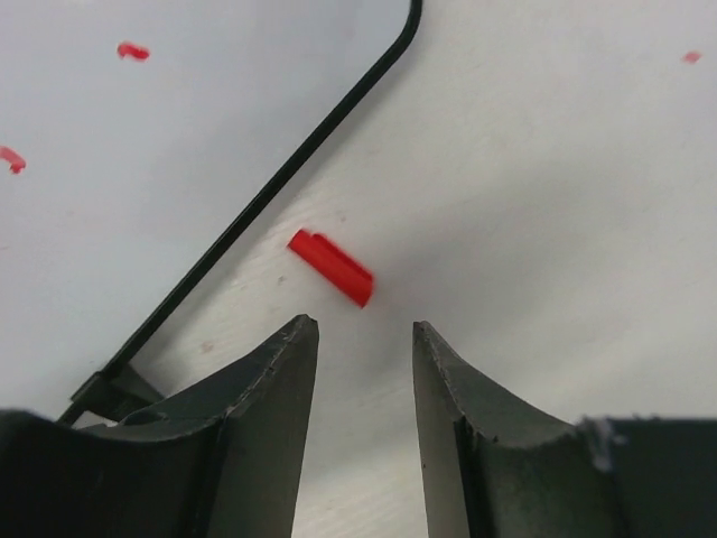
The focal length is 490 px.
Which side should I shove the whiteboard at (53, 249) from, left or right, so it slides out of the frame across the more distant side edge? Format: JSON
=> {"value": "left"}
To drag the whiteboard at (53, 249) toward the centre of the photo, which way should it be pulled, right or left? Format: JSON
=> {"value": "right"}
